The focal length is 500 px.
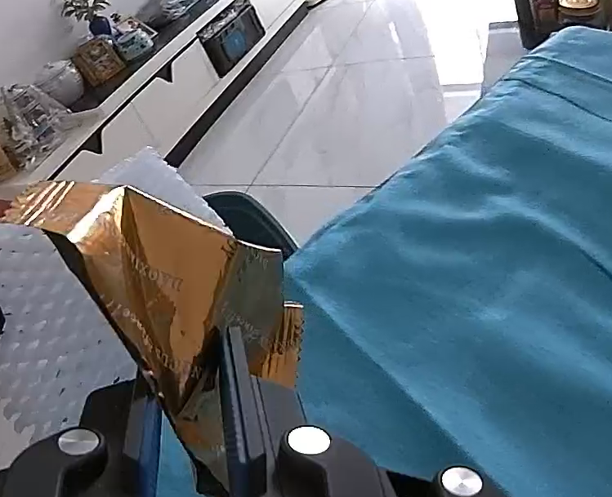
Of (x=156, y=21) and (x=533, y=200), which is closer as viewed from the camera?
(x=533, y=200)

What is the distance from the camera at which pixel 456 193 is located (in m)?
0.248

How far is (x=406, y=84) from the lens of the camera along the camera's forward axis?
180.6 cm

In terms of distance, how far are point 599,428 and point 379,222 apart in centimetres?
14.6

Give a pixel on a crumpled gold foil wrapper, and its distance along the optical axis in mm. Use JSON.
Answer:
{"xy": [174, 272], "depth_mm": 111}

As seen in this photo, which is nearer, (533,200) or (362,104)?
(533,200)

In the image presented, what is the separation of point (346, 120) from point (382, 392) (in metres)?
1.635

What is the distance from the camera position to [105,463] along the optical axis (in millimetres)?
78

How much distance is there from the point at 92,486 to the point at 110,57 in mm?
1953

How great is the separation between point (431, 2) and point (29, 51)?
1891 mm

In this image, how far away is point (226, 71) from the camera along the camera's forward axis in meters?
2.069

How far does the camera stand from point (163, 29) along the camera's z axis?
193.5 centimetres

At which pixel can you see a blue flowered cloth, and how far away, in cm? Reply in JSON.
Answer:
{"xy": [591, 279], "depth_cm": 18.9}

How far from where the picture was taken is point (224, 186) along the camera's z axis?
1.679m

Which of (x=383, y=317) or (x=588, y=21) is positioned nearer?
(x=383, y=317)

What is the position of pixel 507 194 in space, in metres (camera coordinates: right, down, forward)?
(0.102, -0.025, 0.237)

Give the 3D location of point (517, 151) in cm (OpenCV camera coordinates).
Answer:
(11.7, -5.0, 25.3)

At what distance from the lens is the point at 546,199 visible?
22.6 cm

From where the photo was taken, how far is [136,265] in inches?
4.12
